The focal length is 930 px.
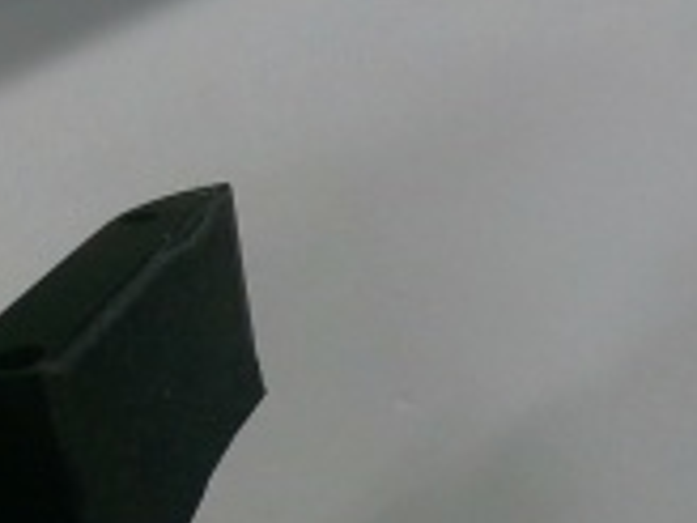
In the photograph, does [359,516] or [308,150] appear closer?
[359,516]

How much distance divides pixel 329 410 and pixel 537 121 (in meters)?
0.071

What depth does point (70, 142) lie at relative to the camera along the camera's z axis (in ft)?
0.623

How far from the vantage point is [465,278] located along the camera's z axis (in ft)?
0.538

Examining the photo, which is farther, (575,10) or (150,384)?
(575,10)

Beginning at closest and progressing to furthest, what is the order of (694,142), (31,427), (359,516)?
1. (31,427)
2. (359,516)
3. (694,142)

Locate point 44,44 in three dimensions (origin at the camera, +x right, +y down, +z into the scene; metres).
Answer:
(-0.060, -0.044, 0.204)

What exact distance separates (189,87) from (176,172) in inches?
0.84

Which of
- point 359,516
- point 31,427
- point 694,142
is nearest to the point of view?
point 31,427

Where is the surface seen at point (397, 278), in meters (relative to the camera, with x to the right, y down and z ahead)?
(0.009, 0.003, 0.166)

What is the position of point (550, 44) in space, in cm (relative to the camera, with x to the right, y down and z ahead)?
(4.3, -4.6, 19.0)

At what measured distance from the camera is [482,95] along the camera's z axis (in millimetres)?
185

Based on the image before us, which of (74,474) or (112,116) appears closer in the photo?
(74,474)

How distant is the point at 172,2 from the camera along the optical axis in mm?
207

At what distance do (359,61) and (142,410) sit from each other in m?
0.121

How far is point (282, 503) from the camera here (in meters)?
0.148

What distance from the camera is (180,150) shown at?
186mm

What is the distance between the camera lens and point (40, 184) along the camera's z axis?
0.185 m

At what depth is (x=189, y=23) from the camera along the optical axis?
204 millimetres

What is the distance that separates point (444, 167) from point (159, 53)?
0.214 ft

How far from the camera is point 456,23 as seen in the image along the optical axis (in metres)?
0.196
